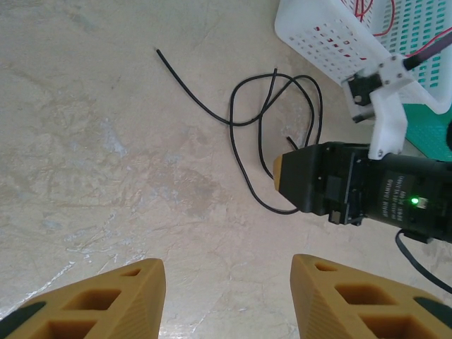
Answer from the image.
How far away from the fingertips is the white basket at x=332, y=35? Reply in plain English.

Distance from the fingertips to the white basket at x=332, y=35: 27.6 cm.

